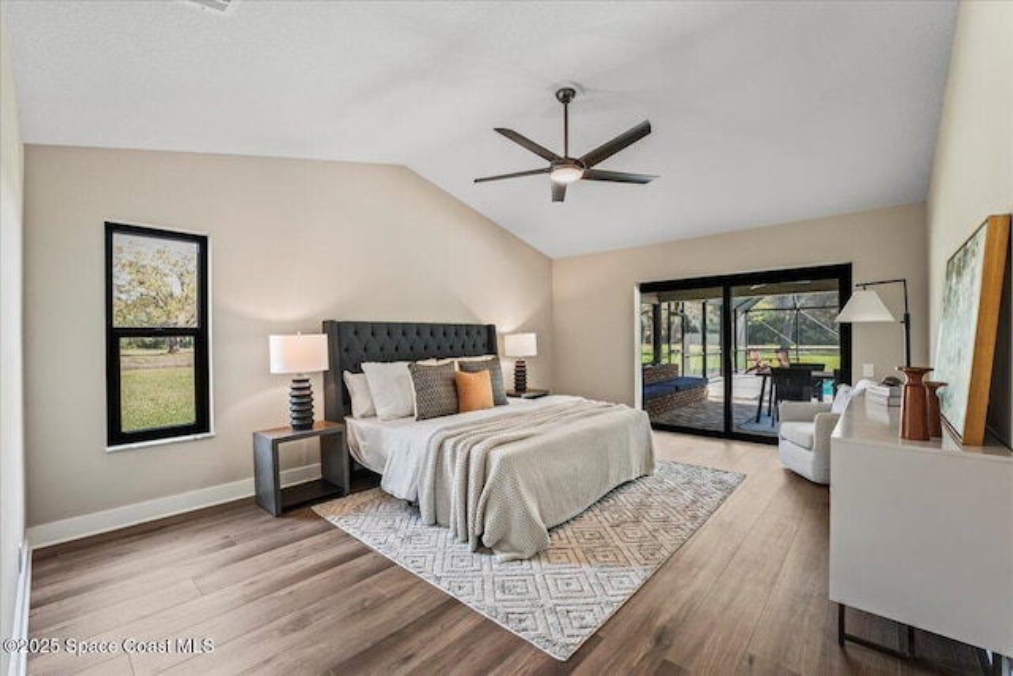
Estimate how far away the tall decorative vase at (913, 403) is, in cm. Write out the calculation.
Opposite edges: (914, 366), (914, 441)
Real span ≈ 28.9 cm
Span in pixels = 441 - 366 = 75 px
Focal length ≈ 460 px
Distance = focal length * real span / span in pixels = 460 * 28.9 / 75 = 177.3 cm
